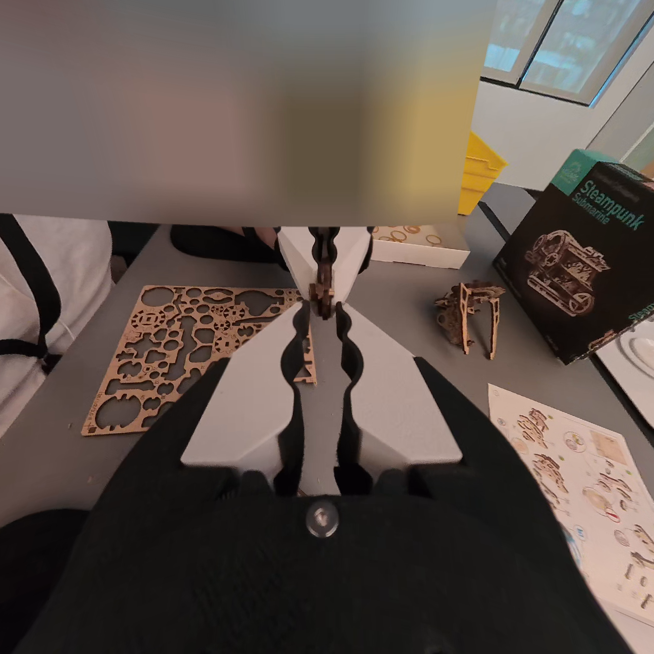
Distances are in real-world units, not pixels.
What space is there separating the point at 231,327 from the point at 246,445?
0.237 m

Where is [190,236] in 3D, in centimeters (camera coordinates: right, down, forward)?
(-17.7, -11.7, 35.5)

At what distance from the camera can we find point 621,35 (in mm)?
2097

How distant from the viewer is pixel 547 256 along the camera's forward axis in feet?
1.172

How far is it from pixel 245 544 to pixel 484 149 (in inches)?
28.05

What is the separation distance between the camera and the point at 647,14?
201.6 centimetres

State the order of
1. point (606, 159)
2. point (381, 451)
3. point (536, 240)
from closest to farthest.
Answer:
point (381, 451) → point (606, 159) → point (536, 240)

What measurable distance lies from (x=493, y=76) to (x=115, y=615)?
11.063ft

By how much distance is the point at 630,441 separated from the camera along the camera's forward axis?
28.2 cm

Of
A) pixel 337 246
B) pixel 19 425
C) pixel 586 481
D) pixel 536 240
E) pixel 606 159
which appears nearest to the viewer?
pixel 337 246

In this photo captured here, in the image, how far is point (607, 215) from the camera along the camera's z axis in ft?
0.961

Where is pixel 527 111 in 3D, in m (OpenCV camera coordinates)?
(1.741, -1.875, 2.384)

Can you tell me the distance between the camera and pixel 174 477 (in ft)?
0.199

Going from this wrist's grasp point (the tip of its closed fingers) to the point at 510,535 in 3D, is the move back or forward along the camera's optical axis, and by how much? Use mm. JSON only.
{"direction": "back", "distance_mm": 102}

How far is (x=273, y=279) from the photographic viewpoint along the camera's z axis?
13.77 inches

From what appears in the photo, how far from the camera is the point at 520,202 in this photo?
654 mm

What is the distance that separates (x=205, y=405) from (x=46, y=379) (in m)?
0.250

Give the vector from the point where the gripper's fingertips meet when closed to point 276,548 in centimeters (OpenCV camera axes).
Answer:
(-0.7, 5.1, -10.7)

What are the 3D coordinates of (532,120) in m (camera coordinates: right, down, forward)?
(1.822, -1.831, 2.432)

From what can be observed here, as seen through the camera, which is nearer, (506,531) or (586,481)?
(506,531)

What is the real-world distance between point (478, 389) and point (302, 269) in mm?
241

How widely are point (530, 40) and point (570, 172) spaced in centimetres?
298.2

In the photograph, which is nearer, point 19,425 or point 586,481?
point 19,425

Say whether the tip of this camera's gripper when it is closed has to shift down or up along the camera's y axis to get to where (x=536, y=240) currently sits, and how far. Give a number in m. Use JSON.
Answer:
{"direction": "up", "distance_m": 0.105}

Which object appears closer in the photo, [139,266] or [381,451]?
[381,451]

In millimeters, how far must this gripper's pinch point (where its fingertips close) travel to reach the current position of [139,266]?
287

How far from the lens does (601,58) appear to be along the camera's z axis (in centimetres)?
218.8
